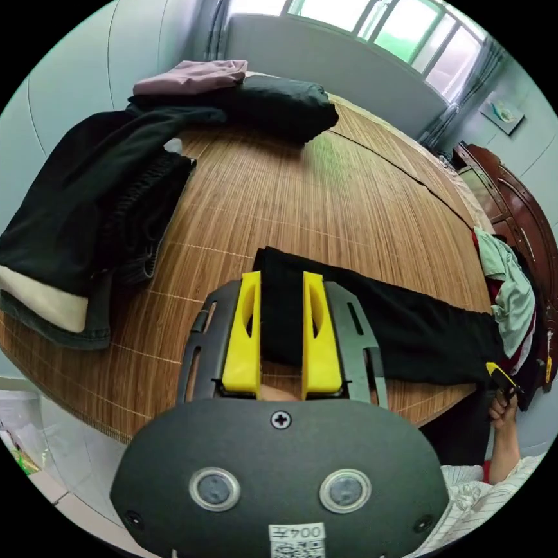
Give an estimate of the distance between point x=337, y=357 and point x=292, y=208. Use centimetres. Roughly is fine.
28 centimetres
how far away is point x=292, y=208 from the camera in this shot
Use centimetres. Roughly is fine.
30 centimetres
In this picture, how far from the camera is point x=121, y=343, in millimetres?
162 millimetres
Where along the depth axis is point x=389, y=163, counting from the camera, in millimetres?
546 millimetres
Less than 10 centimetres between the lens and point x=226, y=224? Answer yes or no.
no
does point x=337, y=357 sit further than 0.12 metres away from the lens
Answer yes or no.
no
